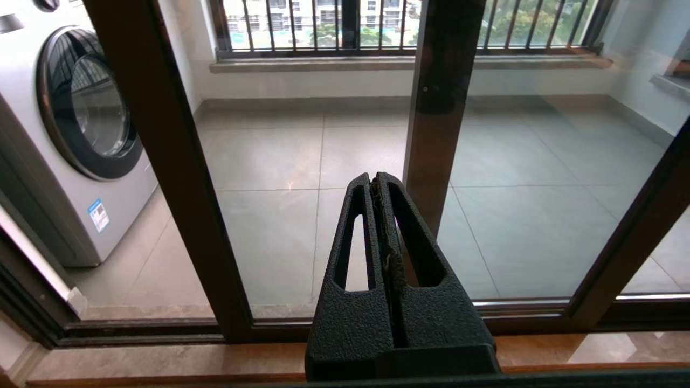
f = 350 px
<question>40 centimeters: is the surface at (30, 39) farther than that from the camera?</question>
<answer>Yes</answer>
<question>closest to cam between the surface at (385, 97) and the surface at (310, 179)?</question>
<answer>The surface at (385, 97)</answer>
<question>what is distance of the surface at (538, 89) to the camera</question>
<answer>Approximately 50.1 centimeters</answer>
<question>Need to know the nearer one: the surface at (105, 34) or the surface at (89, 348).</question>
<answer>The surface at (105, 34)</answer>
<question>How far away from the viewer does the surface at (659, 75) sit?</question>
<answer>Approximately 47.7 centimeters</answer>
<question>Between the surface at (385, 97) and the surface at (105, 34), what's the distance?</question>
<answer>Approximately 38.3 centimeters</answer>
